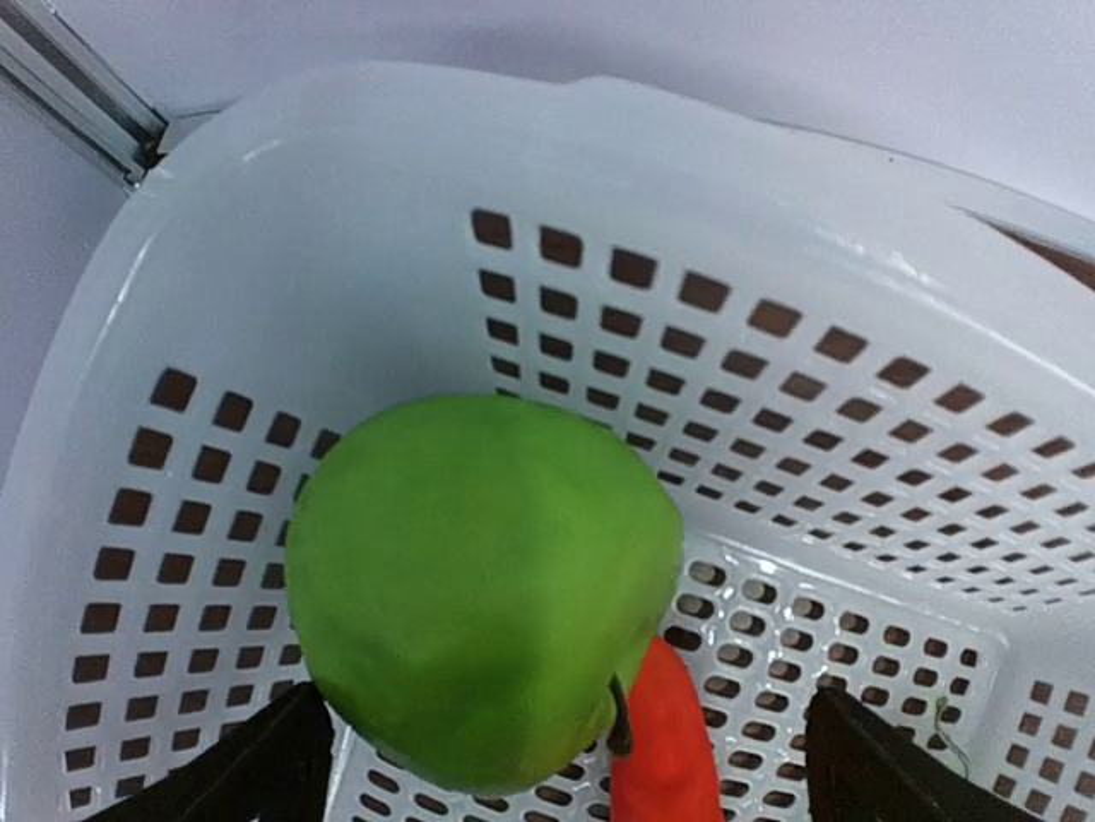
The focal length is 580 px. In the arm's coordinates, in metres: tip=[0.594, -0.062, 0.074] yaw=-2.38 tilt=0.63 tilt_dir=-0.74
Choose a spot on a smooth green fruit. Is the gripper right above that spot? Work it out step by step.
Smooth green fruit: at (485, 560)
Going straight down, the gripper lands at: (568, 727)
Error right in the image ≈ -0.012 m
Error up in the image ≈ 0.031 m
Image right, in the arm's axes = (cos(yaw), sin(yaw)) = (cos(-2.38), sin(-2.38)) = (-0.724, -0.690)
Image up, in the arm's axes = (-sin(yaw), cos(yaw)) = (0.690, -0.724)
Move = error right · image right + error up · image up = -0.012 · (-0.724, -0.690) + 0.031 · (0.690, -0.724) = (0.030, -0.014) m
Goal = tip + move = (0.594, -0.062) + (0.030, -0.014) = (0.624, -0.076) m
Length of the move = √(0.030² + (-0.014)²) = 0.033 m
Lined up (within 0.02 m)? 0.033 ≥ 0.02, so no
